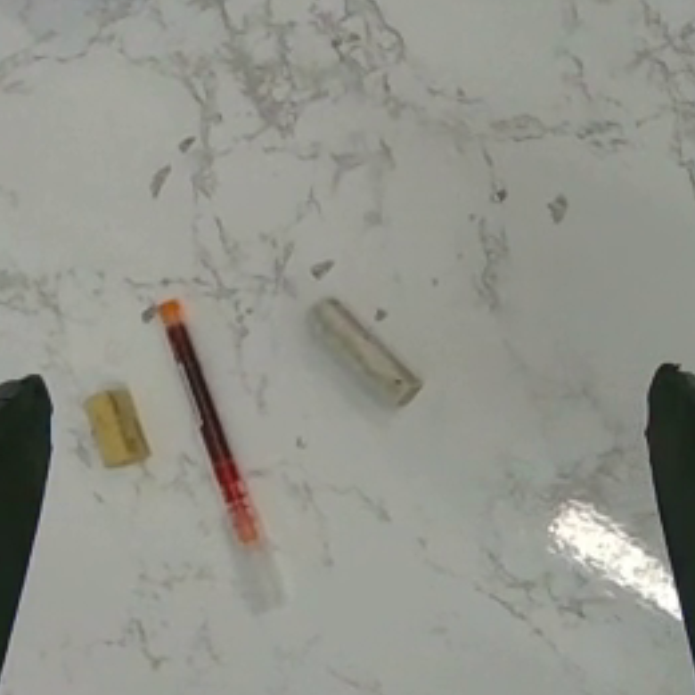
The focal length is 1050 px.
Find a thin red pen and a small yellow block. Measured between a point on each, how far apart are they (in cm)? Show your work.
Thin red pen: at (228, 479), depth ≈ 45.0 cm
Small yellow block: at (116, 429), depth ≈ 45.9 cm
Offset across the image ≈ 5.4 cm
Depth offset = 45.9 - 45.0 = 0.9 cm
Straight-line distance = √(offset across the image² + depth offset²) = √(5.4² + 0.9²) = 5.5 cm
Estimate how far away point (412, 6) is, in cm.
45.5
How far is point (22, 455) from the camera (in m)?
0.137
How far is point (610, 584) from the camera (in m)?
0.403
